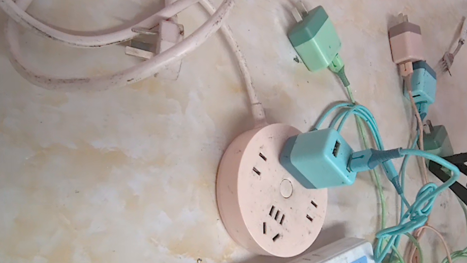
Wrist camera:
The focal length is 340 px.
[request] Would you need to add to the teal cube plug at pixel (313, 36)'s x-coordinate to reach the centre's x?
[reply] No.
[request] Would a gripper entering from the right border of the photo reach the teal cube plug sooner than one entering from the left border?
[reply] Yes.
